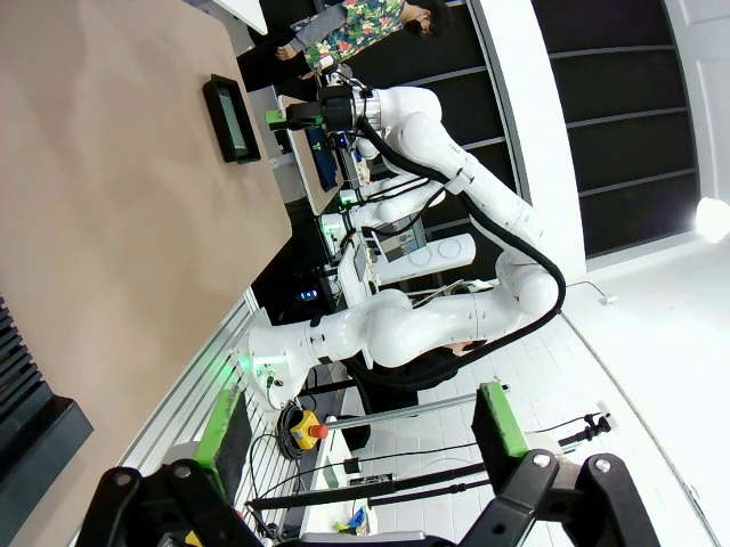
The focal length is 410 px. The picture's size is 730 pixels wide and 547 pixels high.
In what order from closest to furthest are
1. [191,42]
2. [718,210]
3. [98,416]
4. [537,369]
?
[98,416] → [191,42] → [718,210] → [537,369]

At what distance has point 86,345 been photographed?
0.319 metres

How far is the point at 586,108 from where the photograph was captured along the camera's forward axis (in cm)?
425.7

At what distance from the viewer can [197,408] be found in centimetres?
69.6

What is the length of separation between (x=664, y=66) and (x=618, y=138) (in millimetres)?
1368

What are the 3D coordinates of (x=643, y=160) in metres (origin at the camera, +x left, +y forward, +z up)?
(-3.663, 4.388, 1.569)

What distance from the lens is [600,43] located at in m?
3.942

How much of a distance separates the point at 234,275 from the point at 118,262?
0.926 feet

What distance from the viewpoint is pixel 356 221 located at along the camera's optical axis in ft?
6.619

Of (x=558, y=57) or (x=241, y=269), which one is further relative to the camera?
(x=558, y=57)

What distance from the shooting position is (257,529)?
71.2 cm

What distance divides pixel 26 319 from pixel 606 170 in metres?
5.582

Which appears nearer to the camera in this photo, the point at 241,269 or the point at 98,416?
the point at 98,416

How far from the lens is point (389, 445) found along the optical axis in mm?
3331

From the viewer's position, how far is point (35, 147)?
0.945 ft

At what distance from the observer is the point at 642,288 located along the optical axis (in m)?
4.024

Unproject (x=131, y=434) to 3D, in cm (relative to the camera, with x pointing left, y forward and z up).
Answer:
(22.9, 34.4, -15.3)

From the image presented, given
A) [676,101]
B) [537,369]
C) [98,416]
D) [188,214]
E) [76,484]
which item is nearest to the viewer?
[76,484]

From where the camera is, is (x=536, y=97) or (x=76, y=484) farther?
(x=536, y=97)

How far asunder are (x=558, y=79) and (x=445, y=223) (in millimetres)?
2304

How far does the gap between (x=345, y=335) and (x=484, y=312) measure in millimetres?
316

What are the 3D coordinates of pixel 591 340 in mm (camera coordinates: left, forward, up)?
(-2225, 3604, -591)

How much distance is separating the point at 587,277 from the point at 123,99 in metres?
5.331
